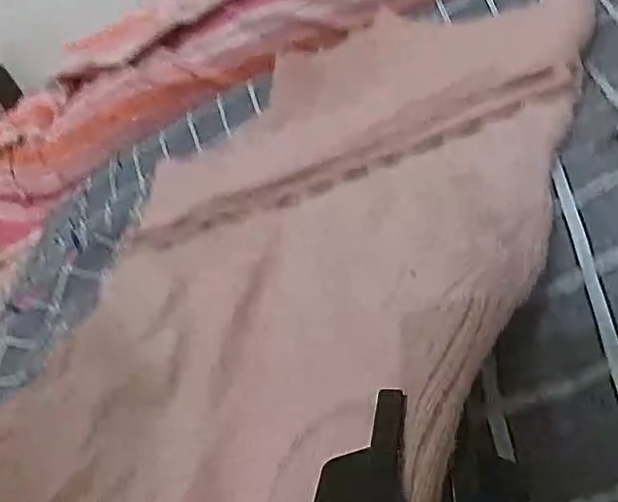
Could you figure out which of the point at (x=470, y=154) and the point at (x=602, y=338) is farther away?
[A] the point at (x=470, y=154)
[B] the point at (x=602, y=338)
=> [A] the point at (x=470, y=154)
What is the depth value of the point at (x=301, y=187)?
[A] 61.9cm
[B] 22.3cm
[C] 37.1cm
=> [C] 37.1cm
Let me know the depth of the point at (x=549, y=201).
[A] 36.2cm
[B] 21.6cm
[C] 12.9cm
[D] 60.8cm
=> [B] 21.6cm
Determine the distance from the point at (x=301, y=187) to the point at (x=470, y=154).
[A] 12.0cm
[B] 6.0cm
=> [A] 12.0cm
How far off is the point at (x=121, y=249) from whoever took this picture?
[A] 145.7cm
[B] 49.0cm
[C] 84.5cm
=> [B] 49.0cm
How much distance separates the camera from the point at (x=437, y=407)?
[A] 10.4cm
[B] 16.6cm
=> [A] 10.4cm
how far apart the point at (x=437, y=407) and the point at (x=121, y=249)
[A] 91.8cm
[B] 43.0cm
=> [B] 43.0cm
